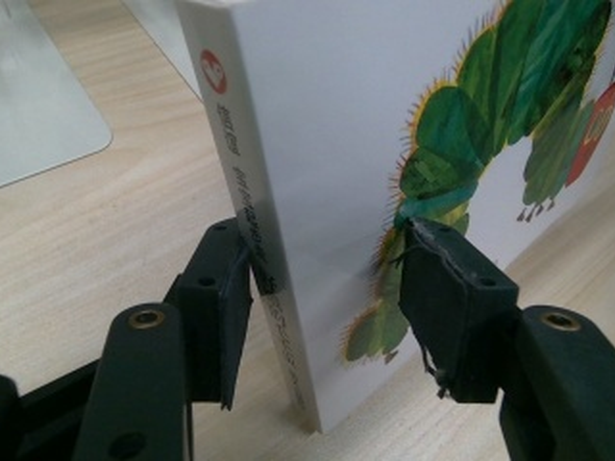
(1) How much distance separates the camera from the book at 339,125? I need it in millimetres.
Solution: 71 mm
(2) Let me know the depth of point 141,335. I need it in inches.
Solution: 2.5 in
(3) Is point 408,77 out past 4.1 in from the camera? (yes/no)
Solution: no
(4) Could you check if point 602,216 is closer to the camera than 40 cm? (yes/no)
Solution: yes
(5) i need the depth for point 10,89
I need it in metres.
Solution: 0.184 m
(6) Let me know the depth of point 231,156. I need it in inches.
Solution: 2.8 in
